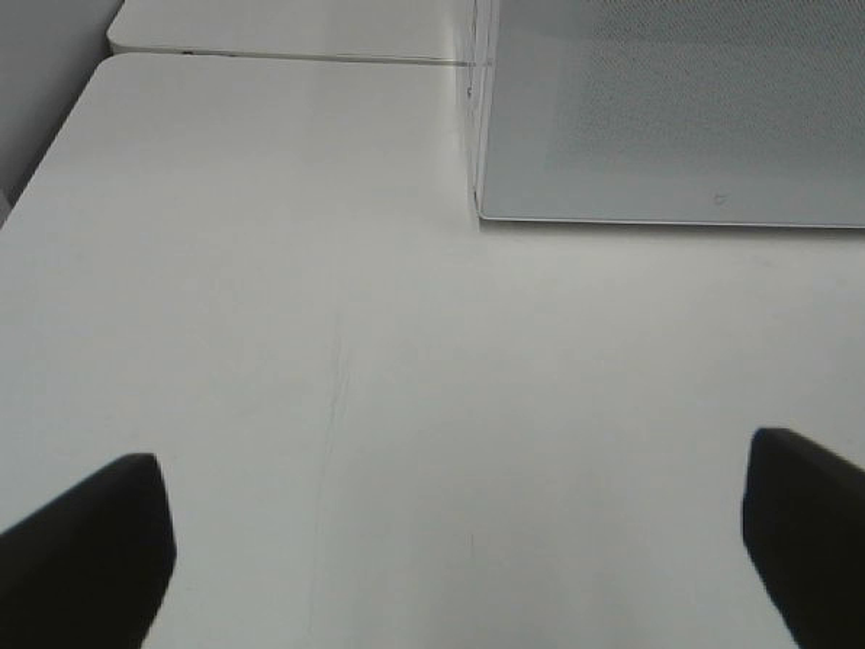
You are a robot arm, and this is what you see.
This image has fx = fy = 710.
<question>From the fingertips, how far forward (along the gripper axis) is the white microwave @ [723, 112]?
Options: 29.6 inches | 14.6 inches</question>
<answer>14.6 inches</answer>
<question>To center the gripper on the white microwave, go left or right?
Options: left | right</question>
<answer>right</answer>
<question>Please report the up or down distance, in the wrist camera image, between the gripper's pointing line and the white microwave.
Options: down 1.2 inches | up 1.2 inches</question>
<answer>up 1.2 inches</answer>
